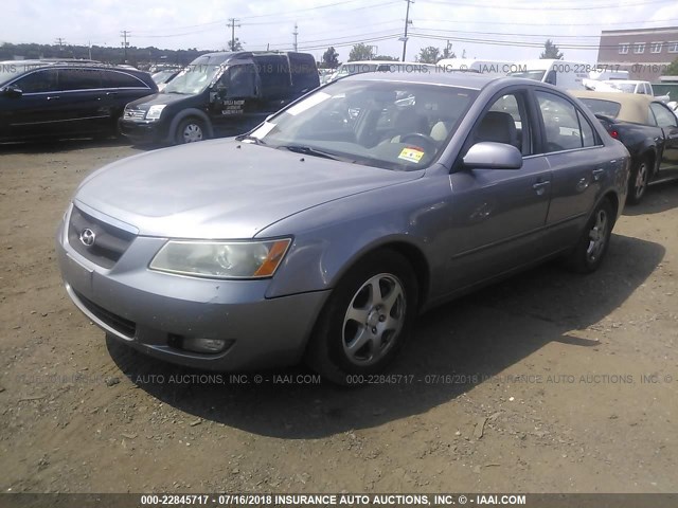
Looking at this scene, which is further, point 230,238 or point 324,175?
point 324,175

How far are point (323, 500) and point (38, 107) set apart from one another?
36.2ft

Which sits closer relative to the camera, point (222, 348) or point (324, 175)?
point (222, 348)

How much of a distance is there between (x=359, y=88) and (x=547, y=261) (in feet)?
6.39

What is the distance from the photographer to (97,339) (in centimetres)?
359

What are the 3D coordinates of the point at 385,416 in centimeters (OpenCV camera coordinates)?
(22, 79, 302)

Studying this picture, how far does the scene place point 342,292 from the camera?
2936 mm

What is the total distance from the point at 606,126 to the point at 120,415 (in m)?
7.15

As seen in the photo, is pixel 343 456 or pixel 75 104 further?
pixel 75 104

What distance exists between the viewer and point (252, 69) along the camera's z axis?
39.3 ft

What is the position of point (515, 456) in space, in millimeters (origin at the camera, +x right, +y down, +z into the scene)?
(794, 913, 2797)

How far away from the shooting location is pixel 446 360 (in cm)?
362

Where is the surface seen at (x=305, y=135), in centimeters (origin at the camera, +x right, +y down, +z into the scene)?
(-22, -77, 405)

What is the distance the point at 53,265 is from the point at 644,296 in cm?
457

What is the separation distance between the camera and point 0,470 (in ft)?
8.28

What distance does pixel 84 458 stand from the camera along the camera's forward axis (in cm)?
262

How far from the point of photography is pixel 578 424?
308cm

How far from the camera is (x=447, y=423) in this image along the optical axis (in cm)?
300

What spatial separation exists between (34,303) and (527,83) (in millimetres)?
3660

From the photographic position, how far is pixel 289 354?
2854mm

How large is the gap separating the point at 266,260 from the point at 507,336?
6.57 feet

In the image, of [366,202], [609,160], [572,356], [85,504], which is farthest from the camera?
[609,160]

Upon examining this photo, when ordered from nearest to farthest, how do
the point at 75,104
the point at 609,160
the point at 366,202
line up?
the point at 366,202 → the point at 609,160 → the point at 75,104
